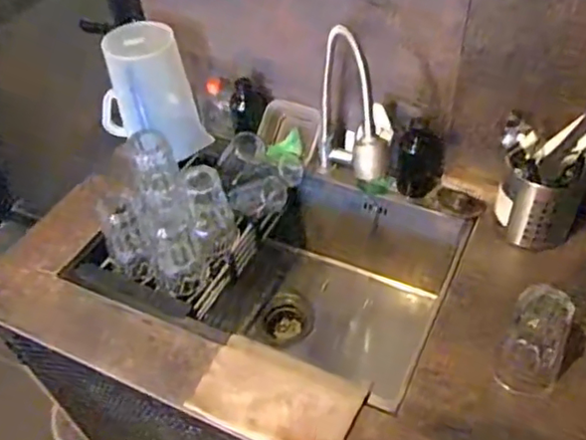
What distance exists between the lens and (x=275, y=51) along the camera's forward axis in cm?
108.2

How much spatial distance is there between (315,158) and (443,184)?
0.236m

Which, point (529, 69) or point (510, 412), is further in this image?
point (529, 69)

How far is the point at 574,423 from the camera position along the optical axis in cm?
70.1

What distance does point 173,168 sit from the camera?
96.7 centimetres

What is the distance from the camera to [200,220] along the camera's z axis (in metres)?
0.937

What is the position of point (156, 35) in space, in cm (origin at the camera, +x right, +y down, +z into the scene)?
(-22.9, -31.1, 98.3)

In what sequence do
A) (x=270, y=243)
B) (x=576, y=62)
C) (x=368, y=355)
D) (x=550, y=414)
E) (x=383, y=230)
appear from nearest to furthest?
(x=550, y=414) → (x=576, y=62) → (x=383, y=230) → (x=270, y=243) → (x=368, y=355)

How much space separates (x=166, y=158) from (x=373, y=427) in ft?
1.759

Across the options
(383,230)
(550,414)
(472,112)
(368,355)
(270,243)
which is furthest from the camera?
(368,355)

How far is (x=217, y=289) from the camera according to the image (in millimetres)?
965

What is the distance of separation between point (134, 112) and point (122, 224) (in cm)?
22.9

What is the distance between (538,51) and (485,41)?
79 mm

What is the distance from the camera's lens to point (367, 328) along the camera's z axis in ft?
4.553

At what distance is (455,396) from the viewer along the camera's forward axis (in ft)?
2.625

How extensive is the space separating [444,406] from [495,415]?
0.074 m

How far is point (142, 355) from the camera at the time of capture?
80.1 centimetres

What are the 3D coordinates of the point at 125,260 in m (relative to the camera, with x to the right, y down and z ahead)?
(-0.274, 0.067, 0.956)

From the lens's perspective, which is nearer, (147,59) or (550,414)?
(550,414)

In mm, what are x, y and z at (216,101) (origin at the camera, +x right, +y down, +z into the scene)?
(-142, -222, 1082)

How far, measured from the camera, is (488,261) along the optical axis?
96.0 cm

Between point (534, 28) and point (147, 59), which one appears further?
point (147, 59)

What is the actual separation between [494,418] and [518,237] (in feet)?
0.928
